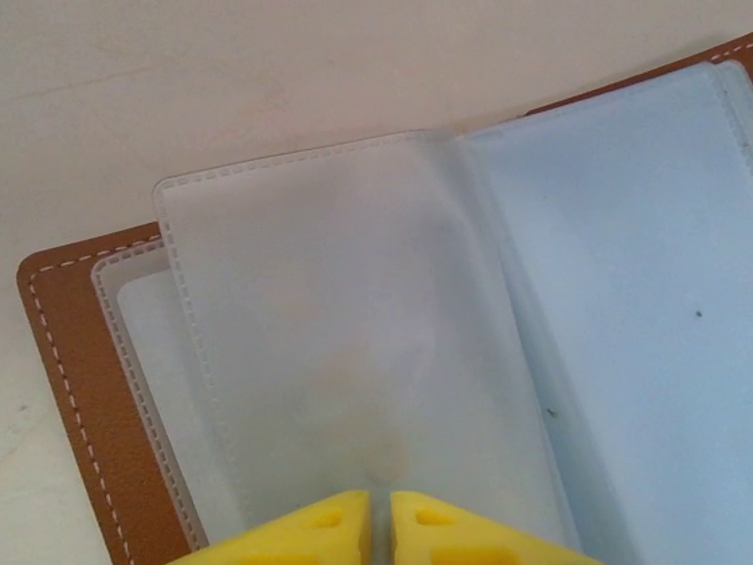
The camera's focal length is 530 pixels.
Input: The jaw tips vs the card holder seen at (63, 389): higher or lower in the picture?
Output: lower
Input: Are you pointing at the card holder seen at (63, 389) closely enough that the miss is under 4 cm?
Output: no
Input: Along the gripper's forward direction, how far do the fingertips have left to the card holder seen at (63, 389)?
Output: 0.5 in
